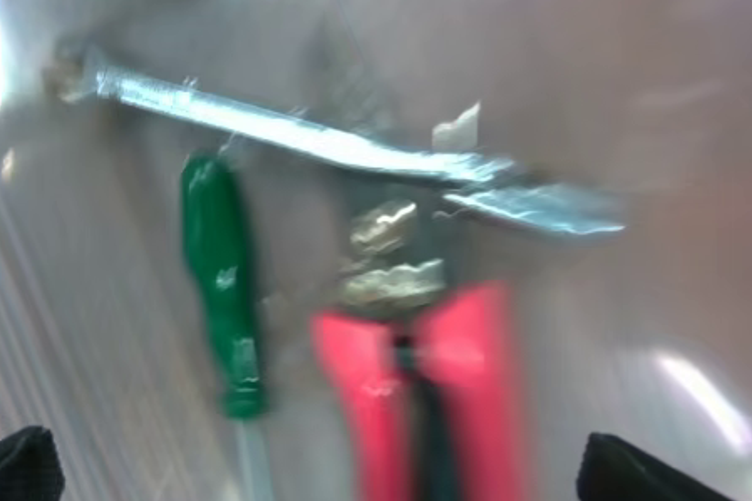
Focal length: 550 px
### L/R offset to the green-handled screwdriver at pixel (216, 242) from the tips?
left 2.9 cm

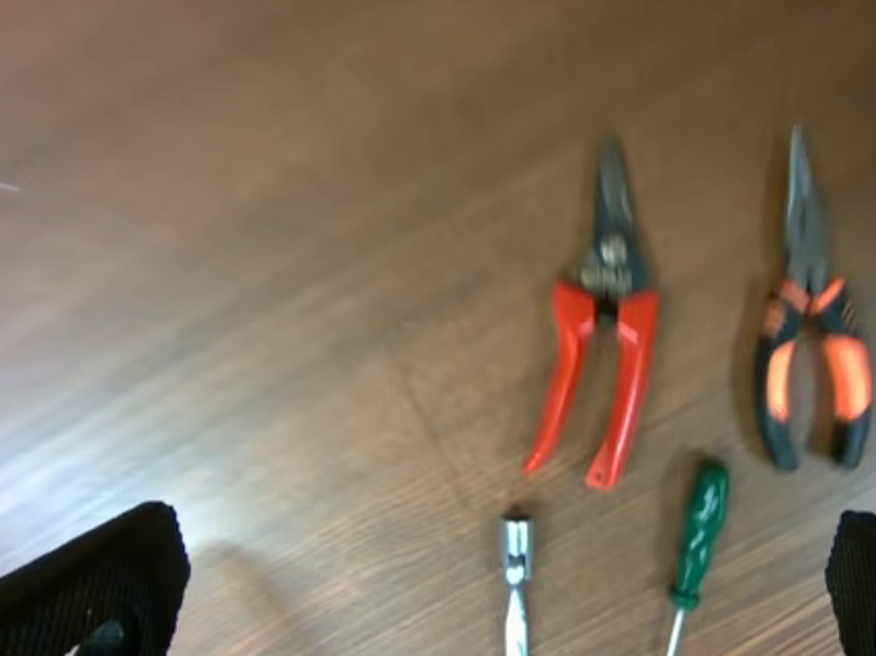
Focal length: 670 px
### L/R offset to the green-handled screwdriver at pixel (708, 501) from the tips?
right 9.6 cm

